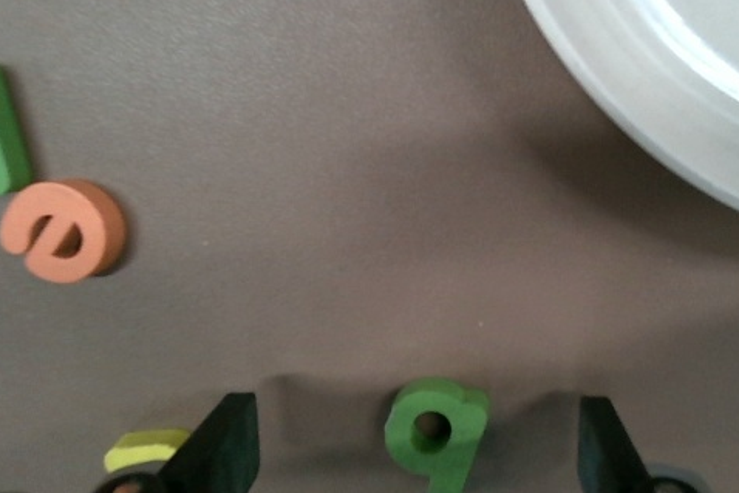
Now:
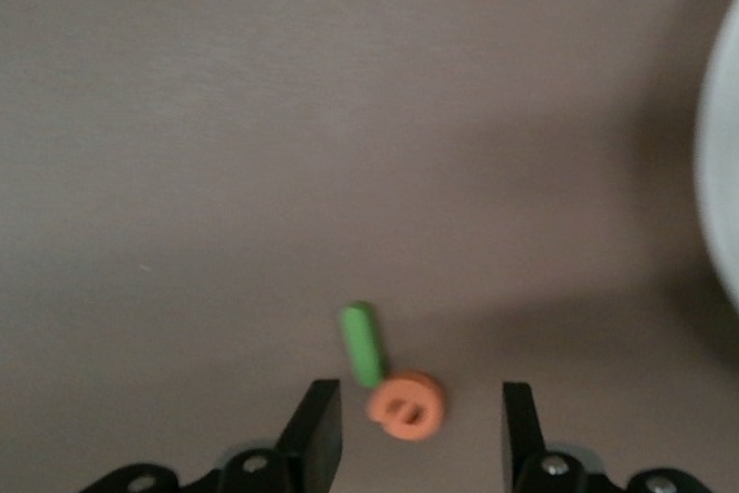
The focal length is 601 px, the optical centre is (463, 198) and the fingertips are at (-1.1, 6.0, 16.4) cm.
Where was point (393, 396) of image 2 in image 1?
[38, 213]
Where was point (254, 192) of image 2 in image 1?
out of view
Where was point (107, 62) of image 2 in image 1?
out of view
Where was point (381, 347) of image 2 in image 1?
[20, 136]
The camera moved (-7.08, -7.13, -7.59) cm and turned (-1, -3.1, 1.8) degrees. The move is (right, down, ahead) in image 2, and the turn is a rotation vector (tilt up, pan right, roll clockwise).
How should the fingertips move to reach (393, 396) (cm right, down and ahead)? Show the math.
Same point in image 1: (38, 213)
Lens distortion: small
Corrected for the turn = (38, 213) rotated by (1, 3.1, -1.8) degrees = (86, 215)
Parallax in x = 86 − 393 = -307 px
Pixels from centre = 86 − 463 = -377 px
Depth = (focal length × move right − pixels from centre × move ahead) / parallax = (601 × (-7.08) − (-377) × (-7.59)) / (-307) = (-4255.08 − 2861.43) / (-307) = -7116.51 / (-307) = 23.2 cm
Right of the camera = (x − centre x) × depth / focal length = (393 − 463) × 23.2 / 601 = -2.7 cm
Down from the camera = (y − centre y) × depth / focal length = (396 − 198) × 23.2 / 601 = 7.6 cm
From the fingertips = (right, down, depth) − fingertips = (-2.7, 7.6, 23.2) − (-1.1, 6.0, 16.4) = (-1.6, 1.6, 6.8) cm
If I closed now, would that point be between the fingertips? no
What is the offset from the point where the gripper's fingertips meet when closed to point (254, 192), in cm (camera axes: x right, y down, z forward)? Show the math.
Same point in image 1: out of view, so can't triangulate
Estimated depth ≈ 22.4 cm
Right of the camera = (x − centre x) × depth / focal length = (254 − 463) × 22.4 / 601 = -7.8 cm
Down from the camera = (y − centre y) × depth / focal length = (192 − 198) × 22.4 / 601 = -0.2 cm
From the fingertips = (right, down, depth) − fingertips = (-7.8, -0.2, 22.4) − (-1.1, 6.0, 16.4) = (-6.7, -6.2, 6.0) cm
If I closed now, would that point be between the fingertips? no
